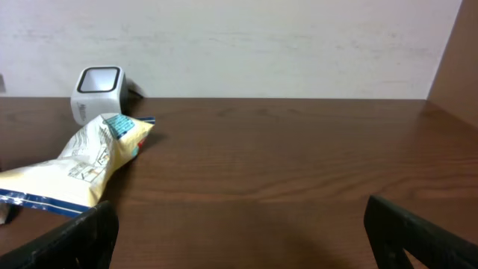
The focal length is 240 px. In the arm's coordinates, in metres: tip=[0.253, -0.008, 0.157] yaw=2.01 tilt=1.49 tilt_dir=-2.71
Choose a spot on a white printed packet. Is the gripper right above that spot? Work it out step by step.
White printed packet: at (58, 185)
Where the gripper would land: below the picture
Offset right in the picture ~ -0.194 m
Offset up in the picture ~ 0.135 m
Picture right, in the arm's axes = (cos(yaw), sin(yaw)) = (cos(2.01), sin(2.01)) = (-0.425, 0.905)
Picture up, in the arm's axes = (-sin(yaw), cos(yaw)) = (-0.905, -0.425)
Move = offset right * picture right + offset up * picture up = -0.194 * (-0.425, 0.905) + 0.135 * (-0.905, -0.425) = (-0.040, -0.233) m
Goal = tip + move = (0.253, -0.008) + (-0.040, -0.233) = (0.213, -0.241) m
Distance to move = sqrt((-0.040)**2 + (-0.233)**2) = 0.236 m
Lined up (within 0.02 m)? 0.236 >= 0.02, so no
